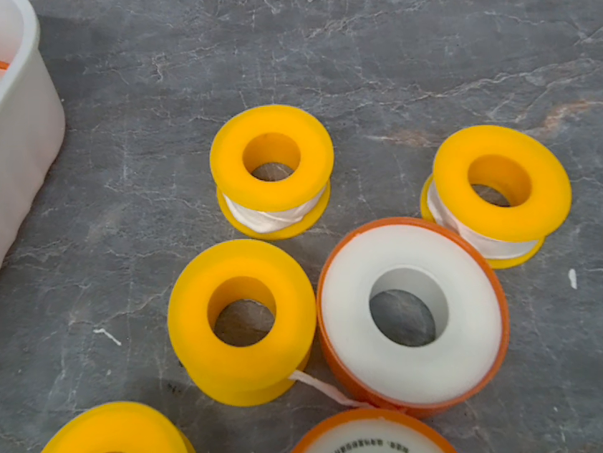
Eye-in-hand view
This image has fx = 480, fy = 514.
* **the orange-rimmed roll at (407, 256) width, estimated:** 73 mm.
